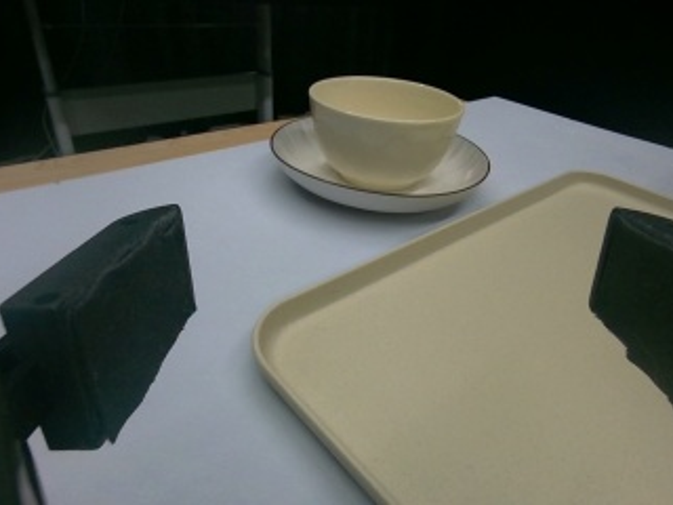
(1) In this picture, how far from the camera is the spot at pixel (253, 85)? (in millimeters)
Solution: Approx. 1819 millimeters.
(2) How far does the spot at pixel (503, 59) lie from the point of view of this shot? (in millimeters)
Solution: Approx. 1050 millimeters.
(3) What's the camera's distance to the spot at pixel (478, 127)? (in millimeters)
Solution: Approx. 557 millimeters.
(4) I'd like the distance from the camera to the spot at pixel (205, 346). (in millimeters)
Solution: Approx. 222 millimeters.
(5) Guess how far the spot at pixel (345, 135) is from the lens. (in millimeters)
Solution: Approx. 322 millimeters.
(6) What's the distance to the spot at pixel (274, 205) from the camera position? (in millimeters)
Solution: Approx. 349 millimeters.
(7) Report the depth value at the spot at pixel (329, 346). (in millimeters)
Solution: Approx. 223 millimeters.
